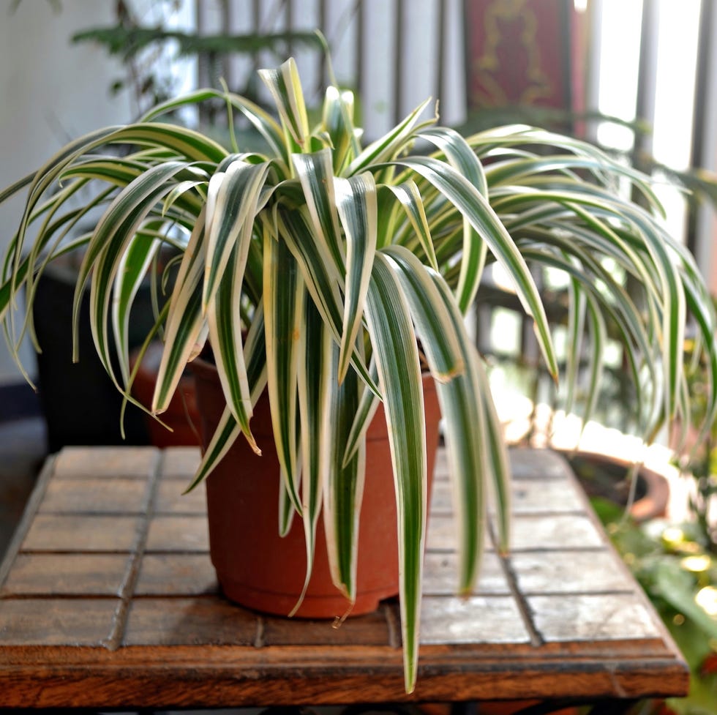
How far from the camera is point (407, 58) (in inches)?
108

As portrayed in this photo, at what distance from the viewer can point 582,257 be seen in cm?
81

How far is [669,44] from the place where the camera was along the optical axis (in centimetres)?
258

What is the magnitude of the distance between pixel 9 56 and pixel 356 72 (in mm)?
1017

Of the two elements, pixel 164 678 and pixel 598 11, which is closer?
pixel 164 678

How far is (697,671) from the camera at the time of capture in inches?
51.9

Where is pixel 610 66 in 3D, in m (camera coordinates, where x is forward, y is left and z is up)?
(2.52, -0.70, 0.81)

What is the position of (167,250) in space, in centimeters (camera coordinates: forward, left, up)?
(239, 50, 28)

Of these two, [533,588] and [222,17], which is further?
[222,17]

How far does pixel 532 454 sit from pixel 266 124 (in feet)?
1.86

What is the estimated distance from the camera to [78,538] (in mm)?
907

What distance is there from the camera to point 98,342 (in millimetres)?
659

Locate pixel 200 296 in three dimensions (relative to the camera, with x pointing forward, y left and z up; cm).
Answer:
(67, 12, 5)

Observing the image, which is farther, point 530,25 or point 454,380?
point 530,25

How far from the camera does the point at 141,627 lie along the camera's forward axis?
0.76 m

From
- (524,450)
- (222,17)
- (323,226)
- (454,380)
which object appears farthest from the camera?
(222,17)

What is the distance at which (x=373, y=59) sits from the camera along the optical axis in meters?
2.90

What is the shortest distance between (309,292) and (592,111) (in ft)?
4.22

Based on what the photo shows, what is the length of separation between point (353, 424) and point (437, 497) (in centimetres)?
43

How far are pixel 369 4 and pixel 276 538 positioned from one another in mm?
2372

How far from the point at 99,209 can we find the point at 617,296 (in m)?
2.53

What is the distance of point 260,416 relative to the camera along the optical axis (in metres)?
0.73

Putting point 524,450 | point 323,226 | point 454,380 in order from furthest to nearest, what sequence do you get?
point 524,450 > point 323,226 > point 454,380
